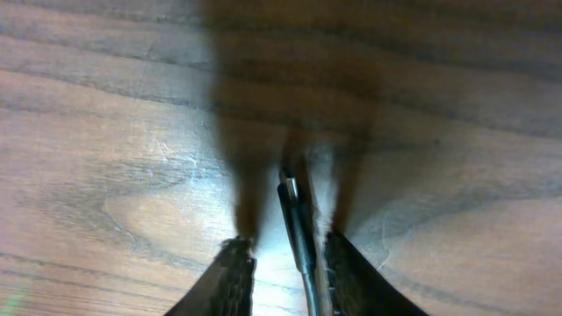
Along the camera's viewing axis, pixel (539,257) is nine centimetres out.
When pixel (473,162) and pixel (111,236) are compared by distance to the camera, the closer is pixel (473,162).
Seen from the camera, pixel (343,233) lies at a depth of nine centimetres.
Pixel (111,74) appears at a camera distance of seven centimetres.
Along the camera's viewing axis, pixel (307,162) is eight centimetres out.
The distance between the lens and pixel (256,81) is seven centimetres.
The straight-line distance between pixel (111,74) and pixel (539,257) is fourteen centimetres.
